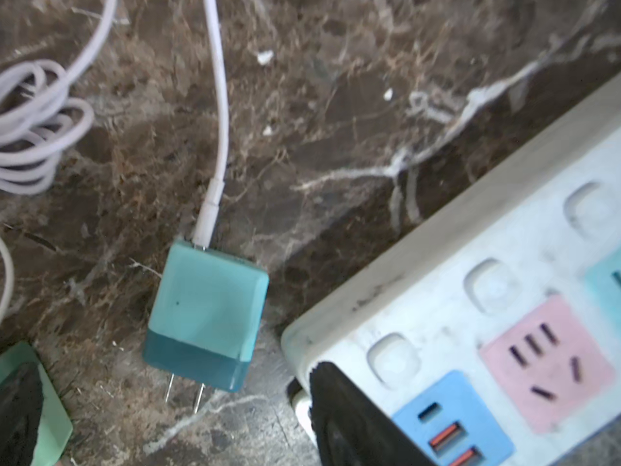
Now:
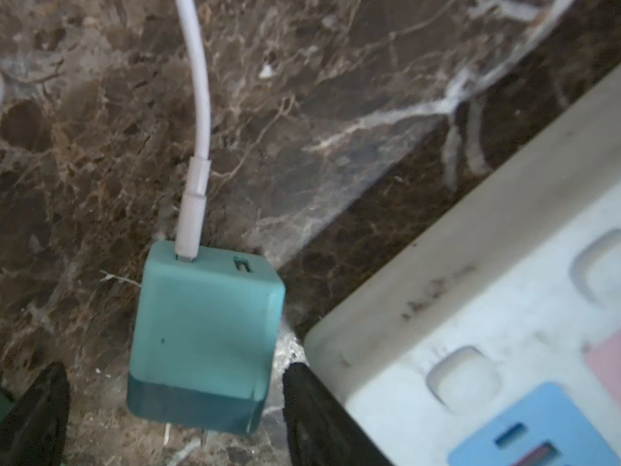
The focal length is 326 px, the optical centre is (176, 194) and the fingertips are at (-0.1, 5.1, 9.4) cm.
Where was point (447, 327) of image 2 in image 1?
[381, 315]
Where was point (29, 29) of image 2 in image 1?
[110, 81]
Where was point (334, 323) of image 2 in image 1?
[304, 320]
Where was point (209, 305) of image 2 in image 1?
[214, 281]
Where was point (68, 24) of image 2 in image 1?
[137, 82]
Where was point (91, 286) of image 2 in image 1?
[121, 270]
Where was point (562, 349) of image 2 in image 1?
[462, 344]
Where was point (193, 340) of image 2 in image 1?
[199, 307]
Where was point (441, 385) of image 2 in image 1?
[376, 360]
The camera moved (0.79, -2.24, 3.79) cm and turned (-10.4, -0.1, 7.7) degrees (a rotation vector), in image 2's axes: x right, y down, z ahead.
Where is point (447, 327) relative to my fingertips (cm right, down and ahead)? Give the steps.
Match in image 1: (381, 315)
Lens distortion: small
Without the rotation = (381, 315) rotated by (10.4, 0.1, -7.7) degrees = (383, 225)
Disparity in y = 225 - 327 = -102 px
Pixels from centre = 225 - 194 = 31 px
Depth = (focal length × move down - pixels from centre × move ahead) / disparity = (326 × (-2.24) - 31 × 3.79) / (-102) = (-730.24 - 117.49) / (-102) = -847.73 / (-102) = 8.3 cm
Right of the camera ≈ 6.9 cm
Down from the camera ≈ 3.2 cm
From the fingertips = (right, down, depth) - fingertips = (6.9, 3.2, 8.3) - (-0.1, 5.1, 9.4) = (7.0, -1.9, -1.1) cm
Between the fingers? no
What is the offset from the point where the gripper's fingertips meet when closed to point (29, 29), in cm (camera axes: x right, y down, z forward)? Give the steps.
Match in image 1: (110, 81)
Lens distortion: small
Without the rotation = (110, 81) rotated by (10.4, 0.1, -7.7) degrees = (85, 21)
Disparity in x = 85 - 29 = 56 px
Pixels from centre = 85 - 176 = -91 px
Depth = (focal length × move right - pixels from centre × move ahead) / disparity = (326 × 0.79 - (-91) × 3.79) / 56 = (257.54 - (-344.89)) / 56 = 602.43 / 56 = 10.8 cm
Right of the camera ≈ -4.9 cm
Down from the camera ≈ -5.1 cm
From the fingertips = (right, down, depth) - fingertips = (-4.9, -5.1, 10.8) - (-0.1, 5.1, 9.4) = (-4.8, -10.2, 1.4) cm
Between the fingers? no
